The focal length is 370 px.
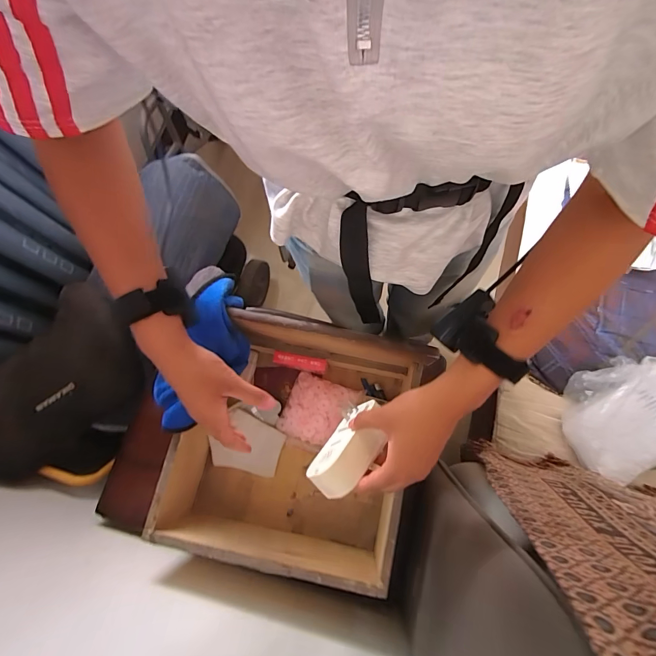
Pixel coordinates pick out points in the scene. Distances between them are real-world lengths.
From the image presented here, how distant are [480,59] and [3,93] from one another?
0.919 feet

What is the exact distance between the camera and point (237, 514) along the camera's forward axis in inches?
25.82

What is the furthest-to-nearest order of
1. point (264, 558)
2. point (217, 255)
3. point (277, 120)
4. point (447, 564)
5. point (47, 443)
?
point (217, 255) → point (47, 443) → point (264, 558) → point (447, 564) → point (277, 120)

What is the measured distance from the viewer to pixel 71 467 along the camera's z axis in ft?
2.568

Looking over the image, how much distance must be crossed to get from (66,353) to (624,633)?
36.25 inches

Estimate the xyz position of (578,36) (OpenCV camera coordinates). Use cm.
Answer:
(10.3, -11.9, 14.4)

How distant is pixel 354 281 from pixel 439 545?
1.172 ft

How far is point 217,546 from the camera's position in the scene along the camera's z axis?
0.514 metres

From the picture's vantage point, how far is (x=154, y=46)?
8.17 inches

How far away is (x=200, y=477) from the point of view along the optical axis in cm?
64.8

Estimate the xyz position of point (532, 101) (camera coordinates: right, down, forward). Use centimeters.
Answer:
(10.0, -11.0, 17.3)

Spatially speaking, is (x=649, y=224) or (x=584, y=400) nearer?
(x=649, y=224)

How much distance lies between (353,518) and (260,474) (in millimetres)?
171

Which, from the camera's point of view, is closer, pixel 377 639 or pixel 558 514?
pixel 558 514

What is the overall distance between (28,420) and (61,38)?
74.6 cm

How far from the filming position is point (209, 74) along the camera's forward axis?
0.604 ft

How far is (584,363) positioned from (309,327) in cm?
62.1

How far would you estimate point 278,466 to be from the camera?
639 millimetres

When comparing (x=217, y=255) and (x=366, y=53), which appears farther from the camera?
(x=217, y=255)

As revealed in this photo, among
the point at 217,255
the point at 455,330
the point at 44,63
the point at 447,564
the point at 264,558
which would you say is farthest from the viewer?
the point at 217,255

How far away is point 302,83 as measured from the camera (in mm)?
196

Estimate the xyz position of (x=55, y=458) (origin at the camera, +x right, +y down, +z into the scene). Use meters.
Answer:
(-0.530, 0.255, 0.764)

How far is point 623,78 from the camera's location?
0.571ft
